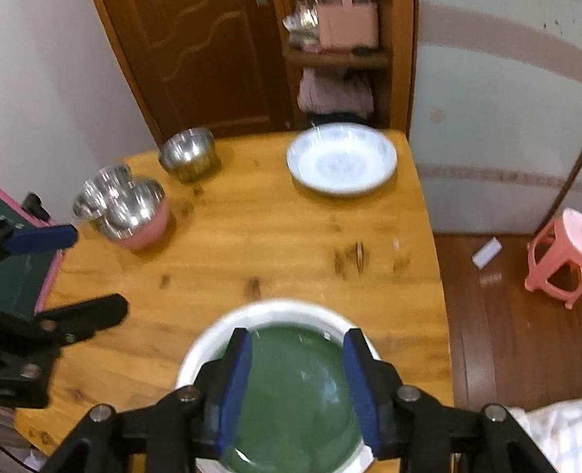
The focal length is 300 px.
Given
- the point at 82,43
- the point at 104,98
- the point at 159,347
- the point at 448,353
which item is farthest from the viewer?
the point at 104,98

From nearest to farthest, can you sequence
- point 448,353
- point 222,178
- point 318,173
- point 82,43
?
point 448,353, point 318,173, point 222,178, point 82,43

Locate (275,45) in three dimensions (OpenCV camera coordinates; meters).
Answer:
(-0.076, -0.889, 1.186)

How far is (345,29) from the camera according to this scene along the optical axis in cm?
71.3

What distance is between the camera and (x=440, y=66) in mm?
624

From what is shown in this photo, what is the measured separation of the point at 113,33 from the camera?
1.063m

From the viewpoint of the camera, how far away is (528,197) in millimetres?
922

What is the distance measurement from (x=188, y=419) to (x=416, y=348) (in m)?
0.290

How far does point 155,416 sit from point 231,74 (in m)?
1.541

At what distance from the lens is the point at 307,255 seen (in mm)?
396

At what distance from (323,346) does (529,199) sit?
3.773 ft

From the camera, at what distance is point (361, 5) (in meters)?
0.645

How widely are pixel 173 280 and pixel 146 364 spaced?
12.7cm

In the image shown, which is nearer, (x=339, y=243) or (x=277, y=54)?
(x=339, y=243)

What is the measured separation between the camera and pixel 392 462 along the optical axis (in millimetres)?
225

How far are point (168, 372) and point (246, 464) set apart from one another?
0.150 m

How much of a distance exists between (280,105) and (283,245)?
1252 millimetres

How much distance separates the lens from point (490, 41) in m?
0.525

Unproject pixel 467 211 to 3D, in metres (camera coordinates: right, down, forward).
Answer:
(0.695, -0.112, 1.038)

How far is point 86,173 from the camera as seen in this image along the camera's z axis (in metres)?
1.112

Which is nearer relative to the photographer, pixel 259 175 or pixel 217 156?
pixel 259 175

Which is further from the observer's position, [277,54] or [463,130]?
[277,54]

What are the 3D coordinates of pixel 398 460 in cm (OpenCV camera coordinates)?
(10.9, 22.4, 22.5)
